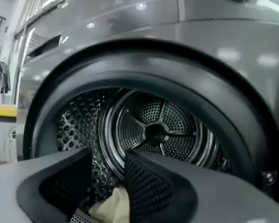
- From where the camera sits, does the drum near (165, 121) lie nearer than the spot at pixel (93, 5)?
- No.
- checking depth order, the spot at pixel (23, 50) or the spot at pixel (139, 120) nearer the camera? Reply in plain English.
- The spot at pixel (139, 120) is closest.
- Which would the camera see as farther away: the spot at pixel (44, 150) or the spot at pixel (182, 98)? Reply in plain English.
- The spot at pixel (44, 150) is farther.
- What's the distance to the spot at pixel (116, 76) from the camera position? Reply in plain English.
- Looks like 143 mm.
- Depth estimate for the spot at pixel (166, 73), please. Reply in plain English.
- Looks like 123 mm.
